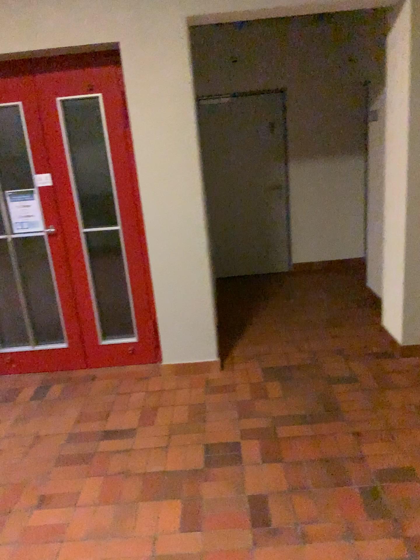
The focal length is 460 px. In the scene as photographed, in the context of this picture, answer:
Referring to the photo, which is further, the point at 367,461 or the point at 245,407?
the point at 245,407

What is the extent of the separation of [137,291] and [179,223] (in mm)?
652

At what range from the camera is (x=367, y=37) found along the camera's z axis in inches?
158

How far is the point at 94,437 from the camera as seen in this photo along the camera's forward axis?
2703mm

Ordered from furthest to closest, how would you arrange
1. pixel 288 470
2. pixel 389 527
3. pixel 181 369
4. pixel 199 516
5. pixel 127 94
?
pixel 181 369 → pixel 127 94 → pixel 288 470 → pixel 199 516 → pixel 389 527

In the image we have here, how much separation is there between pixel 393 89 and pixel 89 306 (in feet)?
8.41

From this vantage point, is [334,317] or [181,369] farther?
[334,317]

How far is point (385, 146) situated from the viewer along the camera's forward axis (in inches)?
126

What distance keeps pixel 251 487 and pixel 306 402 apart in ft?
2.59

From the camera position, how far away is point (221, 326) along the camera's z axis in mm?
4105

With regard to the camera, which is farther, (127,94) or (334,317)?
(334,317)

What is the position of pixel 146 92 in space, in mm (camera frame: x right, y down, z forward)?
(-379, -1104, 2818)

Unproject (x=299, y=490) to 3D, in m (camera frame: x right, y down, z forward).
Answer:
(0.42, 1.01, 2.16)

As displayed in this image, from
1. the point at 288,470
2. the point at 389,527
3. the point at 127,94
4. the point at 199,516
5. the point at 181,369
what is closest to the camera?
the point at 389,527

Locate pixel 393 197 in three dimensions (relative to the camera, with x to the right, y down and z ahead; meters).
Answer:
(1.24, -0.52, 3.11)

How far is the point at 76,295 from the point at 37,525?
1.65m

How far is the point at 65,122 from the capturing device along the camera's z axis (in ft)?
10.1

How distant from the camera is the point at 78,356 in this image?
355cm

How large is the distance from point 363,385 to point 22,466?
2.08 m

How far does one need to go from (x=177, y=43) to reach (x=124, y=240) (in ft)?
4.31

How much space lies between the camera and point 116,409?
2.98 metres

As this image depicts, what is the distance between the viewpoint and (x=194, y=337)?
3293 mm

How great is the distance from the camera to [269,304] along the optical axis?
456 centimetres
